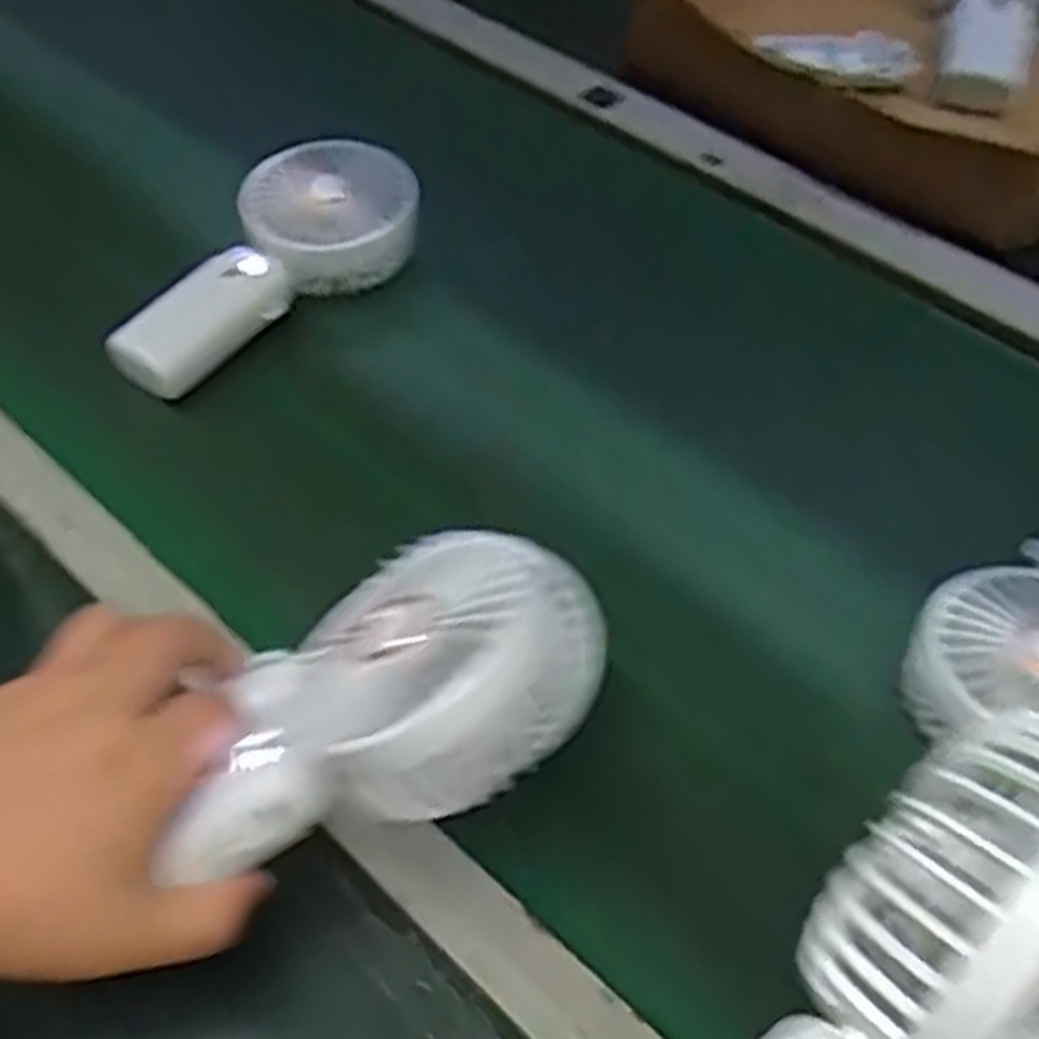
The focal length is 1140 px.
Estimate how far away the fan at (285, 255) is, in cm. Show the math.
Endpoints: (104, 348), (414, 172)
Real span ≈ 18.8 cm
Span in pixels = √((414 − 104)² + (348 − 172)²) = 356 px
Depth = focal length × real span / span in pixels = 1140 × 18.8 / 356 = 60.2 cm
